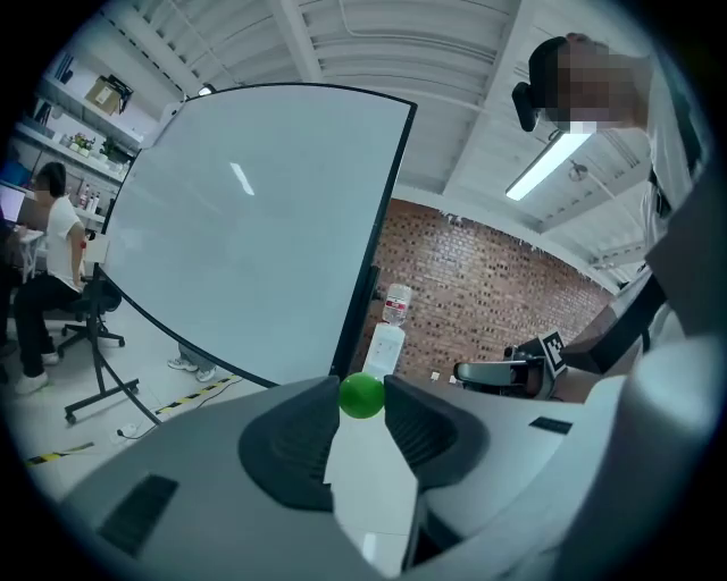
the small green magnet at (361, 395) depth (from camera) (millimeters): 103
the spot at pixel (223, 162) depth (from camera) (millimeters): 329
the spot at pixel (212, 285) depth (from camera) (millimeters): 316
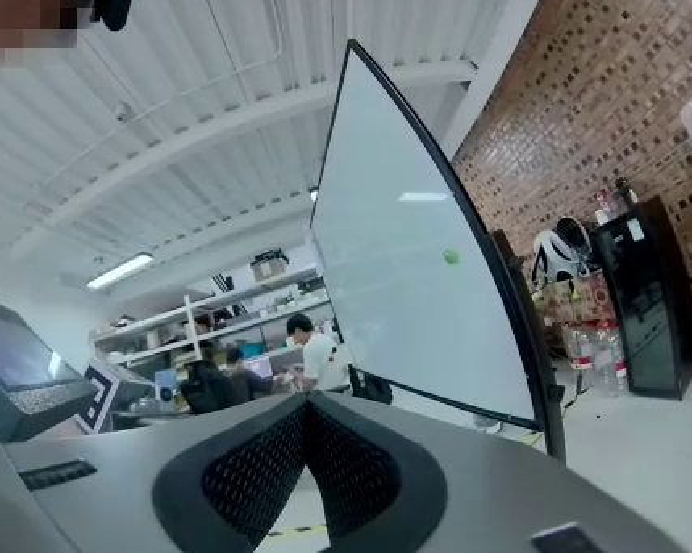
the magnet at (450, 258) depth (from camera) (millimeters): 466
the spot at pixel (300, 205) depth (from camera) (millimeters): 3298
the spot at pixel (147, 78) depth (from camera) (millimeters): 1025
